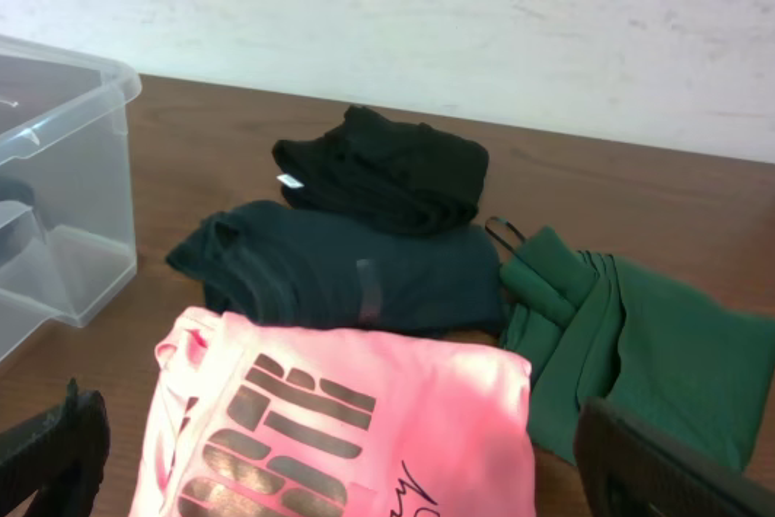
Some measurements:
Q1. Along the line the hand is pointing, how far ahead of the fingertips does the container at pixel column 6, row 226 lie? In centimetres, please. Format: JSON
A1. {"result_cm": 14.2}

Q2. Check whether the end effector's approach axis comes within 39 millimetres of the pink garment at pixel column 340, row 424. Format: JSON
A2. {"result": false}

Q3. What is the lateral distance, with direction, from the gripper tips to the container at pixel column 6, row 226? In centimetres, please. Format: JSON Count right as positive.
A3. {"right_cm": -16.4}

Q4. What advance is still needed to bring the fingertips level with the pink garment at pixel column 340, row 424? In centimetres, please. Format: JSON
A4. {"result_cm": 8.9}

